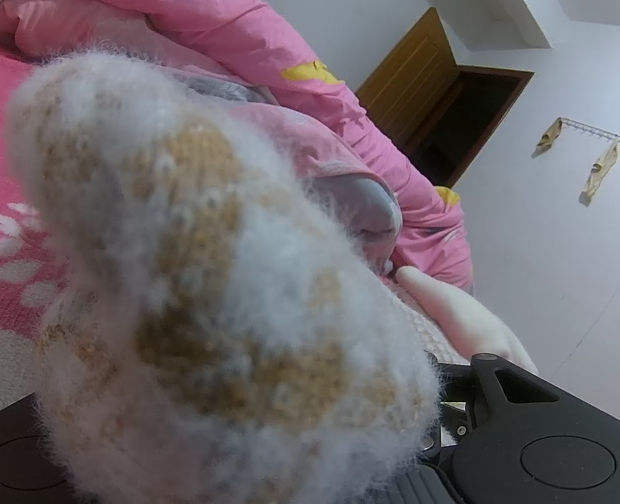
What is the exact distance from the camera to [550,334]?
4.351ft

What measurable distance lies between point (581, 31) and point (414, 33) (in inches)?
48.74

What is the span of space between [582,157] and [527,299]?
2.611 feet

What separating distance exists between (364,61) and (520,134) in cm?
122.9

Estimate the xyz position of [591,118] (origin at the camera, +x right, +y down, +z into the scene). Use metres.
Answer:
(1.522, -0.704, 1.536)

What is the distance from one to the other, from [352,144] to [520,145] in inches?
68.81

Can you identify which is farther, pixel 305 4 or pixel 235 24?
pixel 305 4

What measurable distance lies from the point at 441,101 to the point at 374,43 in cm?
72.8

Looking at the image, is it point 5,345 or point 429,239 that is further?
point 429,239

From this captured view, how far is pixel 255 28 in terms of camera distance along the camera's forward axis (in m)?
0.460

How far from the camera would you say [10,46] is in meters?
0.296

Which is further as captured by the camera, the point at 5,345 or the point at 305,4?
the point at 305,4

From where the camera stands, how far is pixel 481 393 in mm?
77

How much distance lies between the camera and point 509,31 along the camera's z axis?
230.6 cm

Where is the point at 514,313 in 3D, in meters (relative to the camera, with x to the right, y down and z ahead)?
(0.918, 0.280, 1.516)

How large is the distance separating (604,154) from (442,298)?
5.135ft

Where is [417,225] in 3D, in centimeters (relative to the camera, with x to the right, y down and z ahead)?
(24.2, -6.0, 83.8)

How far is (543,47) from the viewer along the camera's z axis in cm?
202.5

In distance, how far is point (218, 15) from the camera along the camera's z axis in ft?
1.358

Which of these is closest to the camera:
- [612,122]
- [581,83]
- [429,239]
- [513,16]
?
[429,239]

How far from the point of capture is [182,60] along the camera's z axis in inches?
17.15

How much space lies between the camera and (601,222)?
1.326 meters

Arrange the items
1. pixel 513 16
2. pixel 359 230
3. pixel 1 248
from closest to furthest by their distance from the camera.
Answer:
pixel 1 248, pixel 359 230, pixel 513 16
